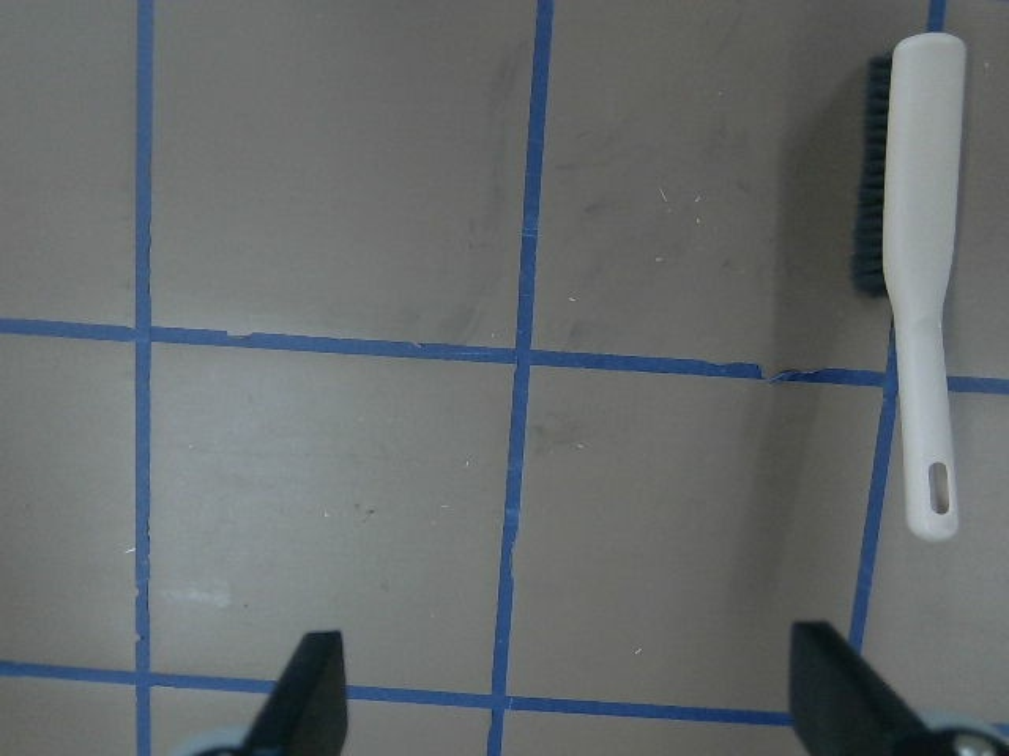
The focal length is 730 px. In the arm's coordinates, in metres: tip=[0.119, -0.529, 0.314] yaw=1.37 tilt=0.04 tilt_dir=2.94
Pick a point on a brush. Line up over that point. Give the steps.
Brush: pixel (905, 221)
Where the gripper would land: (530, 436)
Gap right in the picture ≈ 0.207 m
Gap up in the picture ≈ 0.124 m
Picture right, in the arm's axes = (cos(yaw), sin(yaw)) = (cos(1.37), sin(1.37)) = (0.199, 0.980)
Picture up, in the arm's axes = (-sin(yaw), cos(yaw)) = (-0.980, 0.199)
Move = gap right · picture right + gap up · picture up = 0.207 · (0.199, 0.980) + 0.124 · (-0.980, 0.199) = (-0.080, 0.228) m
Goal = tip + move = (0.119, -0.529) + (-0.080, 0.228) = (0.039, -0.301) m
Length of the move = √((-0.080)² + 0.228²) = 0.242 m
Lined up to begin with (within 0.02 m)? 0.242 ≥ 0.02, so no
